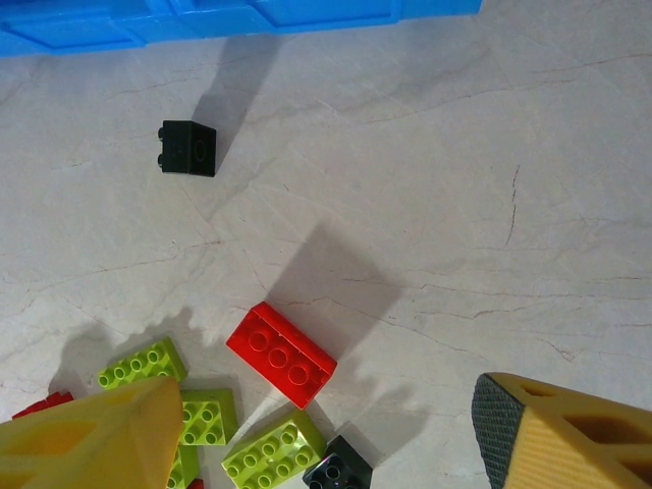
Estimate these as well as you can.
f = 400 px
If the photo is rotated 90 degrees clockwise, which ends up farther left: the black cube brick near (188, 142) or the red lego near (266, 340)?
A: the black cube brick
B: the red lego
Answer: B
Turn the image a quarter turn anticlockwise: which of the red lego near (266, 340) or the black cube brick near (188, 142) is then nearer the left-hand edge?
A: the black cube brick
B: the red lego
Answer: A
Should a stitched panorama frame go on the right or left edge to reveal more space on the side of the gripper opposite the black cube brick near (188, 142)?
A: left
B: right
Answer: B
